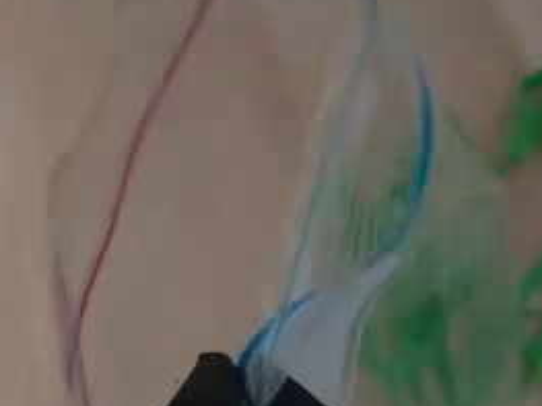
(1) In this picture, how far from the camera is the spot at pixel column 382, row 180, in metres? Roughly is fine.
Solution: roughly 0.27m
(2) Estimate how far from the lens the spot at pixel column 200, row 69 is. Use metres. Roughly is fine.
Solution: roughly 0.31m
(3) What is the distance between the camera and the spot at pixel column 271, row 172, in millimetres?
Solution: roughly 284mm
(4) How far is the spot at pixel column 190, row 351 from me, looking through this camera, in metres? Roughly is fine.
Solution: roughly 0.26m
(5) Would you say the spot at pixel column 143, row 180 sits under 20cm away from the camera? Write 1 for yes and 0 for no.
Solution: 0
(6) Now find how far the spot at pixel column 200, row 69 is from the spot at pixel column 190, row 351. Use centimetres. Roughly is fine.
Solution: roughly 13cm
